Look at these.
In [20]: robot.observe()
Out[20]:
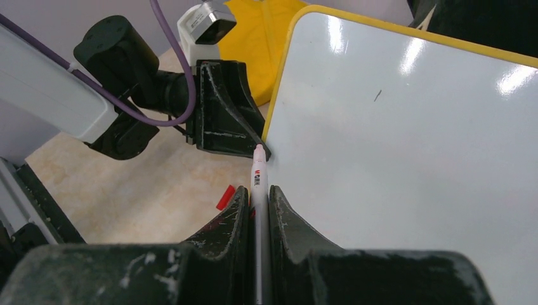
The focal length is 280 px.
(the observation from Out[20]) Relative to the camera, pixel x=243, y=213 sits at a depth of 10.4 centimetres.
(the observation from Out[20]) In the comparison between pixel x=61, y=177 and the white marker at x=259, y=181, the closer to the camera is the white marker at x=259, y=181.
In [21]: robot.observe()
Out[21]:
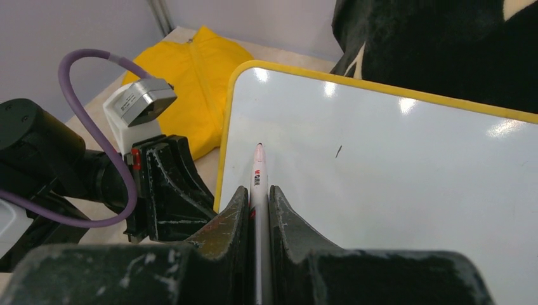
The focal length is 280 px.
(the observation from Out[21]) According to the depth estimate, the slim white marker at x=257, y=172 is 15.9 centimetres from the camera.
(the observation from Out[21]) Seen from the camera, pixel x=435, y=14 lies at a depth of 30.5 centimetres.
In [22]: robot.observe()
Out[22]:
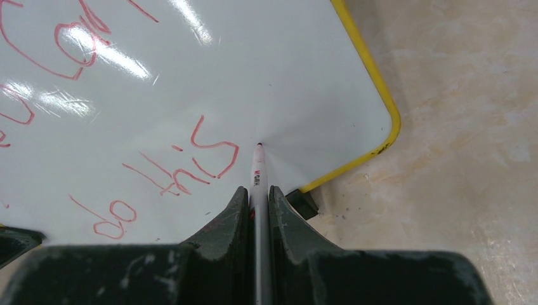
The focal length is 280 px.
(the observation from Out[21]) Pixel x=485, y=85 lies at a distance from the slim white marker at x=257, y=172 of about 29.1 centimetres.
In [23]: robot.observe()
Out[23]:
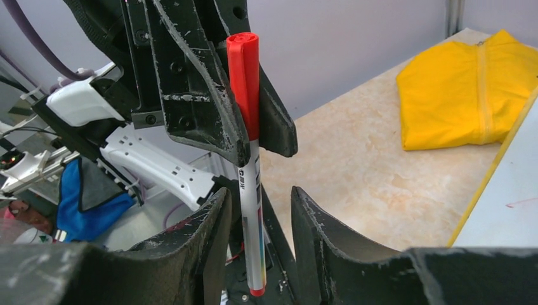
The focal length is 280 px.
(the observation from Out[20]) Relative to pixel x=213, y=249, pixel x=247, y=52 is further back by 46.9 centimetres.
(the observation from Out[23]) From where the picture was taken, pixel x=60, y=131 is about 42.9 centimetres away.
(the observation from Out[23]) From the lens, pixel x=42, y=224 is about 208.2 centimetres away.
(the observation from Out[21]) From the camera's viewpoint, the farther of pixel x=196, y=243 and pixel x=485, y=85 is pixel x=485, y=85.
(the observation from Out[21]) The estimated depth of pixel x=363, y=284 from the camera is 3.1 centimetres.
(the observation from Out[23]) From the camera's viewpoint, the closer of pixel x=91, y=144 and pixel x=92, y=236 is pixel x=91, y=144.
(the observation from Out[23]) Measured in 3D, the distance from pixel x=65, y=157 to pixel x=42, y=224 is 147.4 centimetres.
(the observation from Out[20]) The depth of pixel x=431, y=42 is 20.6 centimetres.
